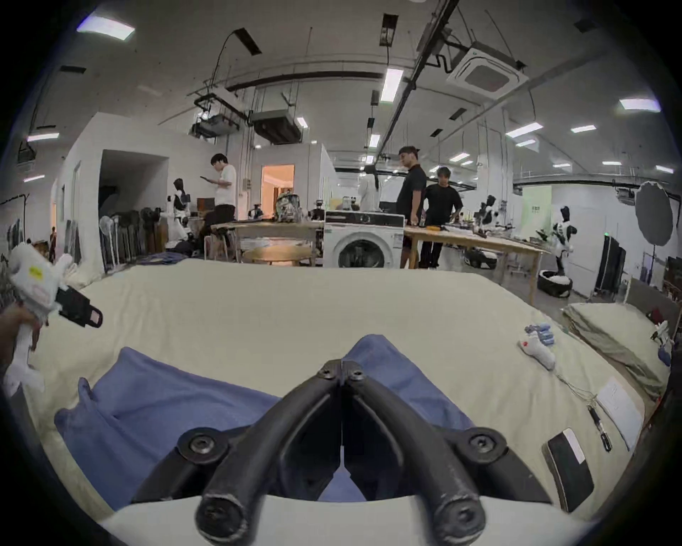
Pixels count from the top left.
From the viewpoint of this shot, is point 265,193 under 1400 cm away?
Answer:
yes
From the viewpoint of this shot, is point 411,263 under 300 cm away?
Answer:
yes
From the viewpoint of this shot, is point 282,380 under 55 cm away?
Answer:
yes
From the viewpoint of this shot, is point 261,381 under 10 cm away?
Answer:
no
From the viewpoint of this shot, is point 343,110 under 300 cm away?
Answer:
no
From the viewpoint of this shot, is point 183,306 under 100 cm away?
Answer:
yes
